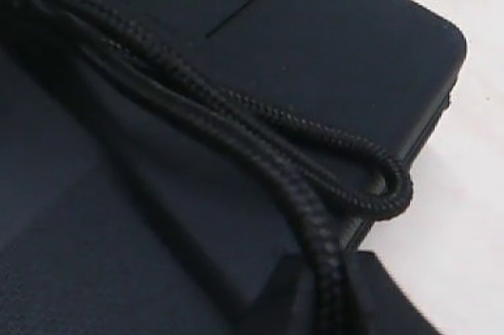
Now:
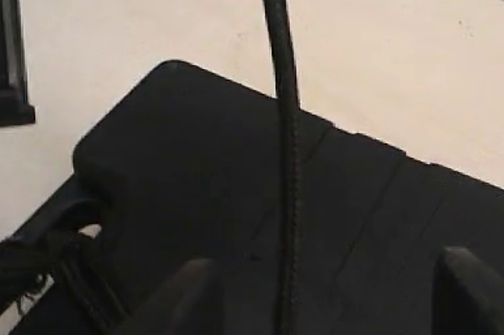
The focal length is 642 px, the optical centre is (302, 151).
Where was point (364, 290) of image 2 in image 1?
[229, 53]
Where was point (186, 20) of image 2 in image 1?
out of view
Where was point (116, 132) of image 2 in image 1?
out of view
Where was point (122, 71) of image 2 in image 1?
out of view
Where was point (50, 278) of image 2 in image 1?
out of view
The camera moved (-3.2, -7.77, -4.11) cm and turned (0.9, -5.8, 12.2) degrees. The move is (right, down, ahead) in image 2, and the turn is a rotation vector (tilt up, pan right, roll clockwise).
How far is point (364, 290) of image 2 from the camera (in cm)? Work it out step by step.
Same point in image 1: (229, 53)
Lens distortion: small
Without the rotation = (229, 53) rotated by (-0.9, 5.8, -12.2) degrees = (276, 75)
Parallax in y = 75 - 290 = -215 px
Pixels from centre = 75 - 151 = -76 px
Depth = (focal length * move down - pixels from centre * move ahead) / parallax = (642 * (-7.77) - (-76) * (-4.11)) / (-215) = (-4988.34 - 312.36) / (-215) = -5300.7 / (-215) = 24.7 cm
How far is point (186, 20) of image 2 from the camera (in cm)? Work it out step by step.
Same point in image 1: out of view, so can't triangulate
Depth by eye: about 45.8 cm
